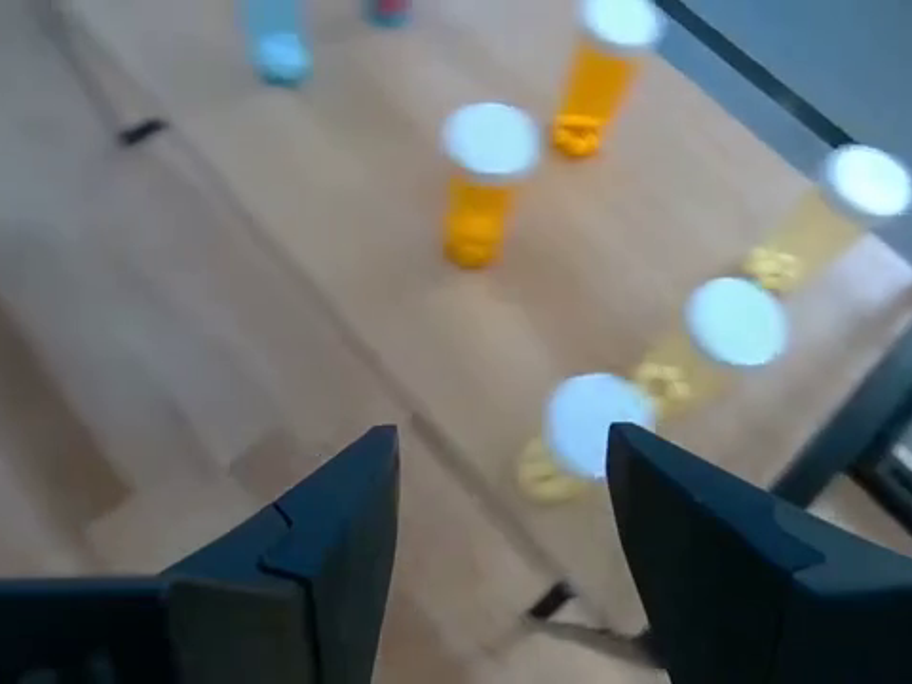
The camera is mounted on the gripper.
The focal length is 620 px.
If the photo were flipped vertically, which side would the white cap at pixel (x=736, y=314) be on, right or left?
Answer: right
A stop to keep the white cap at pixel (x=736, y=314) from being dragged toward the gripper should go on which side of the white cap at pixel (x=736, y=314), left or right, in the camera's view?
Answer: left
